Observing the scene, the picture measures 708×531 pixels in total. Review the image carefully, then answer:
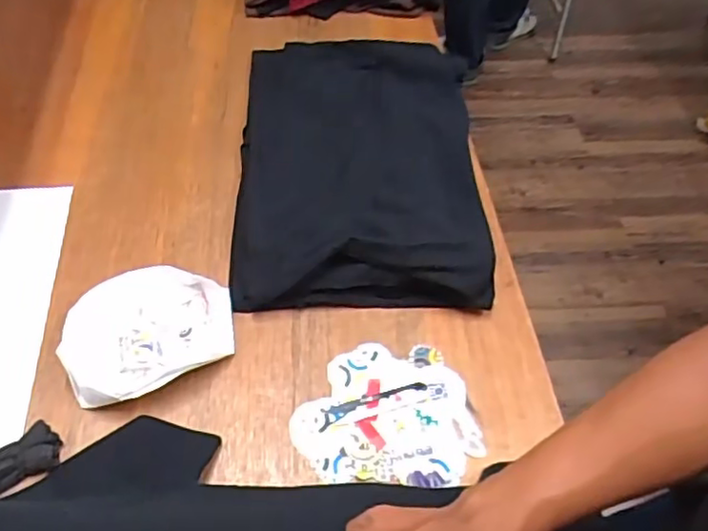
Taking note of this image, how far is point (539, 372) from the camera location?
786 millimetres

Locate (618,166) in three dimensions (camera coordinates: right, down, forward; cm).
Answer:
(86.5, -33.5, 217.4)

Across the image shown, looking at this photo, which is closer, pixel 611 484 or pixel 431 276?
pixel 611 484

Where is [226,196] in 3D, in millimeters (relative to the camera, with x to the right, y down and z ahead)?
(-189, -101, 890)

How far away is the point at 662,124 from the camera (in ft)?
7.812

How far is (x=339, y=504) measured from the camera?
0.596m

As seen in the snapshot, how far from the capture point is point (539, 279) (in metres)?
1.864

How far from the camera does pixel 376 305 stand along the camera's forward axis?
31.82 inches

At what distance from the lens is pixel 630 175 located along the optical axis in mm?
2148

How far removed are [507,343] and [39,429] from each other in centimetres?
56.0

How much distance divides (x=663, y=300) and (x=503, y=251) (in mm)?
1183

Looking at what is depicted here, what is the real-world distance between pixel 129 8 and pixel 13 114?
1.049 feet

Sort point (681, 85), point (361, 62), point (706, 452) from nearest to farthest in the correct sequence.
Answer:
point (706, 452)
point (361, 62)
point (681, 85)

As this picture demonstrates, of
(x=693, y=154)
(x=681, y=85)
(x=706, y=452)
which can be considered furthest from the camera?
(x=681, y=85)

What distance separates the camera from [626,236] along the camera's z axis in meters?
1.978

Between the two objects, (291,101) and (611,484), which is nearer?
(611,484)

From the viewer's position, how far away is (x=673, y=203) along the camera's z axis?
6.856 ft

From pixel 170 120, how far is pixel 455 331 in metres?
0.548

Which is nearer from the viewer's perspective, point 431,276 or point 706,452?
point 706,452

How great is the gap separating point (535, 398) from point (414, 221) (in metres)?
0.252

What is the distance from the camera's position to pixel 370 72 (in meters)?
1.023

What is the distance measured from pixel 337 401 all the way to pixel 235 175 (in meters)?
0.373

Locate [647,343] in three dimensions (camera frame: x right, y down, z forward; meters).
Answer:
(0.777, 0.204, 1.800)
